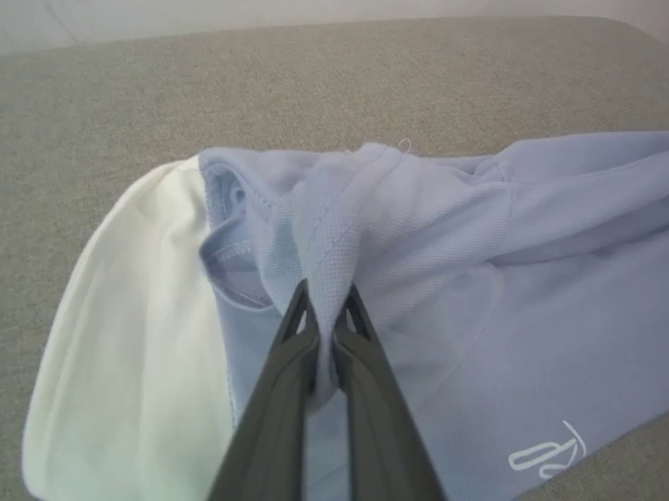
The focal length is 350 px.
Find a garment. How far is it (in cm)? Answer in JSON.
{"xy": [130, 420], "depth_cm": 13.9}
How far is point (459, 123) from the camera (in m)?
0.262
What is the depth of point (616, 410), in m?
0.169
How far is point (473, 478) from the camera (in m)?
0.143
